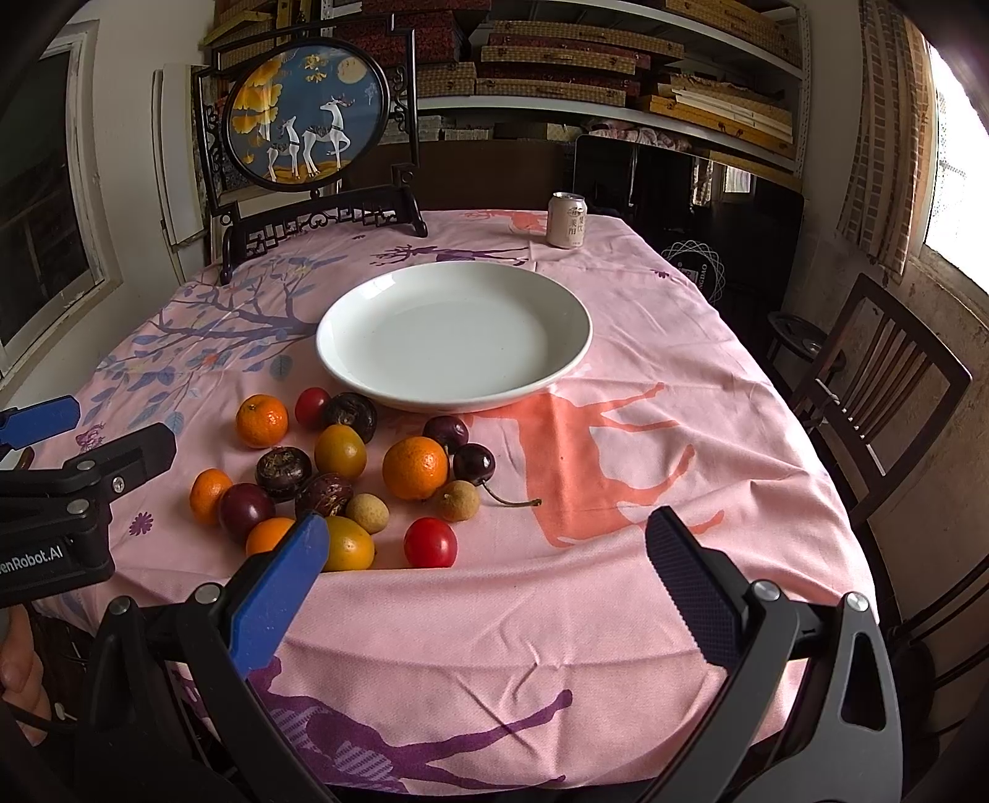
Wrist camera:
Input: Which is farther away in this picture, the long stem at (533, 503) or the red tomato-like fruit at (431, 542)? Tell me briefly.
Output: The long stem is farther.
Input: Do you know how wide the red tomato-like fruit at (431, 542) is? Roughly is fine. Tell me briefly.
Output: I'd estimate 3 cm.
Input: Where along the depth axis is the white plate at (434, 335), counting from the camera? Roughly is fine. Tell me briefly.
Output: Estimated at 37 cm.
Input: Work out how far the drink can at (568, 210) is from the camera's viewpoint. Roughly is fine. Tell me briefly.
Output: Estimated at 55 cm.
